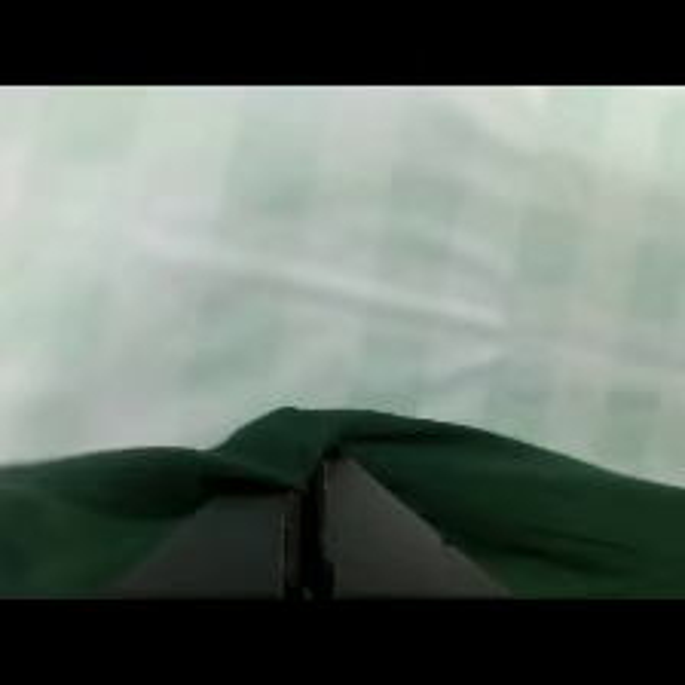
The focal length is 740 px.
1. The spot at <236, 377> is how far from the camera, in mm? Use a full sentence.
The camera sees the spot at <236, 377> at a depth of 331 mm.
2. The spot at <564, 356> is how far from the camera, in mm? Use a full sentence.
The camera sees the spot at <564, 356> at a depth of 397 mm.
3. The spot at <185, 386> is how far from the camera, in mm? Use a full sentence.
The camera sees the spot at <185, 386> at a depth of 322 mm.
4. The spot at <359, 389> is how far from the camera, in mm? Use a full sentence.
The camera sees the spot at <359, 389> at a depth of 354 mm.
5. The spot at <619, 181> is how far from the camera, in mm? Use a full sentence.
The camera sees the spot at <619, 181> at a depth of 400 mm.
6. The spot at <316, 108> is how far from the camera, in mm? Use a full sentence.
The camera sees the spot at <316, 108> at a depth of 334 mm.
